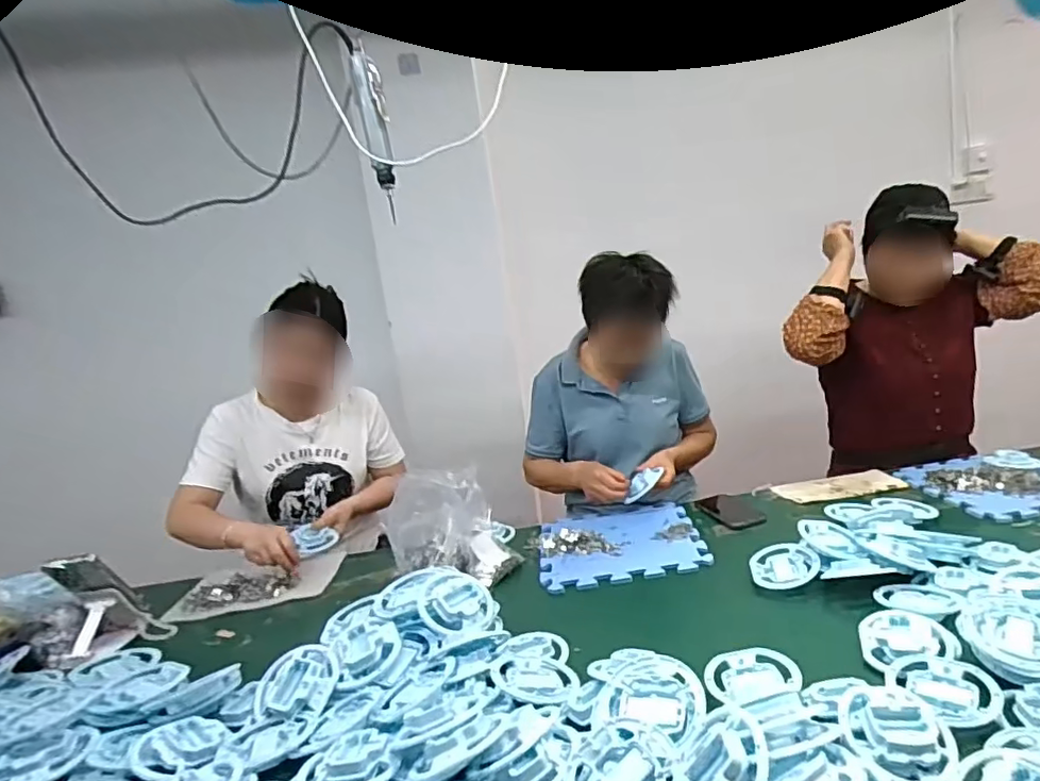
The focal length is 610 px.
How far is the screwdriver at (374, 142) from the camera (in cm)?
91.3
